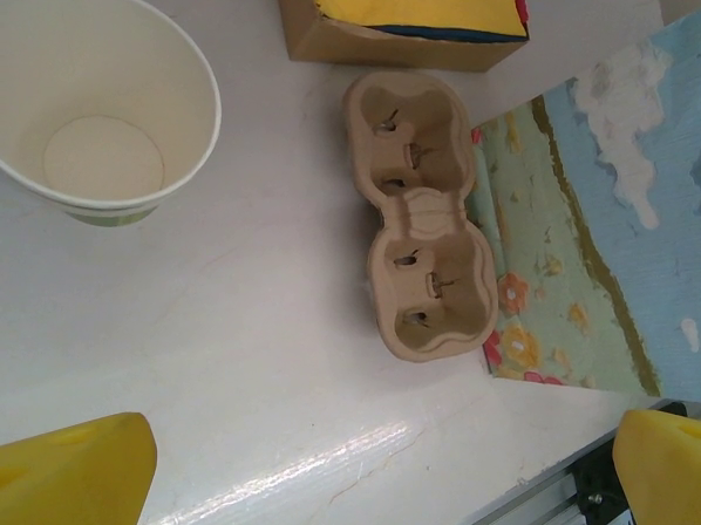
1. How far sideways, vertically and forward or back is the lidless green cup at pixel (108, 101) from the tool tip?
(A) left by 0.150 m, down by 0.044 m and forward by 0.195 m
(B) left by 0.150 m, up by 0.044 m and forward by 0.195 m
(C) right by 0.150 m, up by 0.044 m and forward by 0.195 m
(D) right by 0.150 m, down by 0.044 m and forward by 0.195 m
(B) left by 0.150 m, up by 0.044 m and forward by 0.195 m
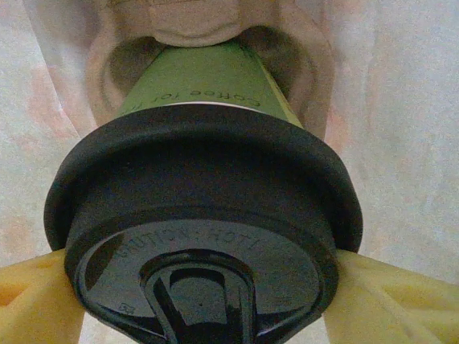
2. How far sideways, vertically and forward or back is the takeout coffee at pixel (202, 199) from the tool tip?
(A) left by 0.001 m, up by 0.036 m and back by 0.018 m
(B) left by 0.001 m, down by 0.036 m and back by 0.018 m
(A) left by 0.001 m, up by 0.036 m and back by 0.018 m
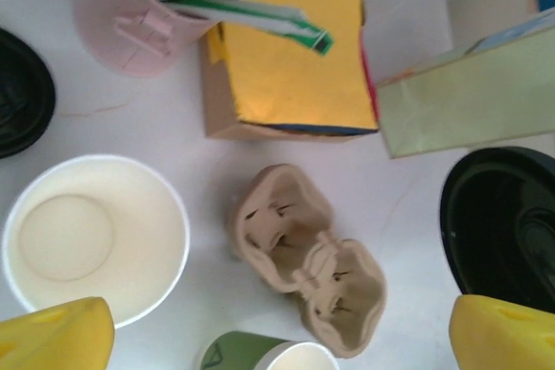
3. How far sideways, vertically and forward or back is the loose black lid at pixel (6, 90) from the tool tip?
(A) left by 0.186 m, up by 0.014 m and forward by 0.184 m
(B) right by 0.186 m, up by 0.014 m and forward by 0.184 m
(A) left by 0.186 m, up by 0.014 m and forward by 0.184 m
